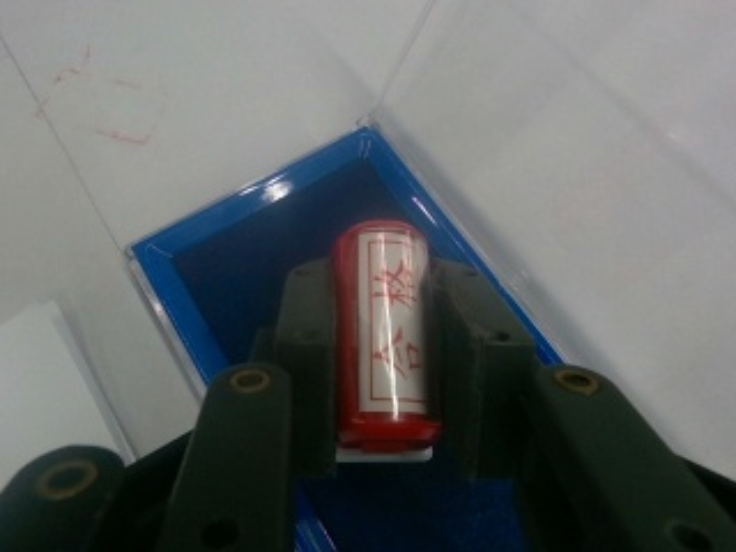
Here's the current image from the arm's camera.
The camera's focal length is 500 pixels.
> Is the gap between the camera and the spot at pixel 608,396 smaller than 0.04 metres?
no
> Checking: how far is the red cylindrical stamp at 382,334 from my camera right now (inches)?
3.5
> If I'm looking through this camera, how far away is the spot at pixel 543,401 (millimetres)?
68
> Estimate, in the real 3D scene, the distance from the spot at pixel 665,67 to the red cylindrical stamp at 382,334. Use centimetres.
18.6
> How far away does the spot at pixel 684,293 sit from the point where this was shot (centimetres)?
16.7
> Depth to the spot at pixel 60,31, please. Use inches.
7.3
